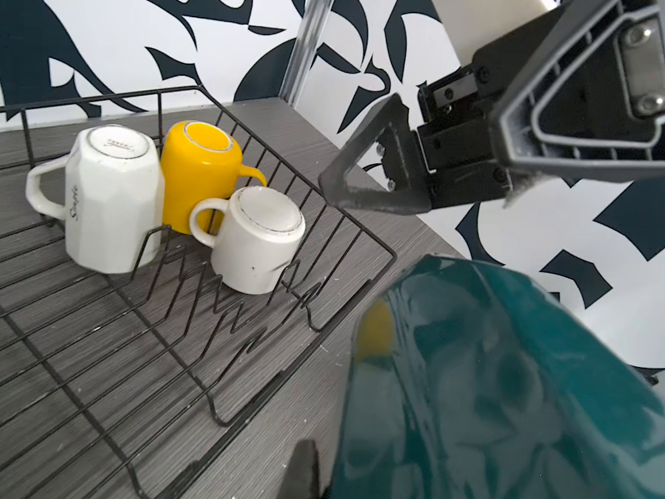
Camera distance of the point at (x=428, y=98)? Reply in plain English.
The estimated depth of the point at (x=428, y=98) from the camera is 22.8 centimetres.
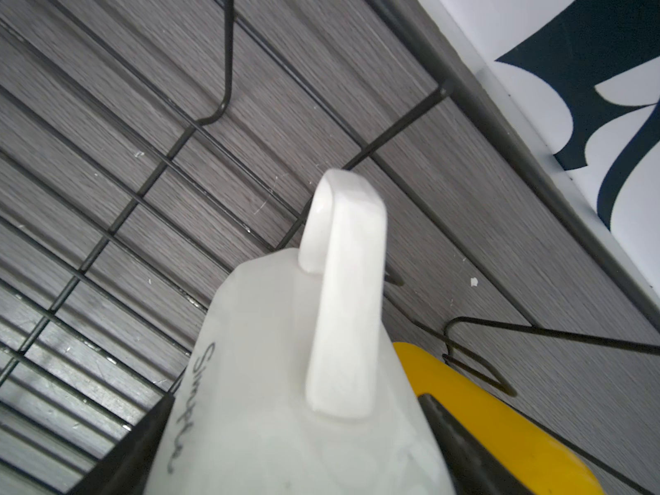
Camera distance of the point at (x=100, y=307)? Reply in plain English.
The estimated depth of the point at (x=100, y=307) from the camera is 15.7 centimetres.
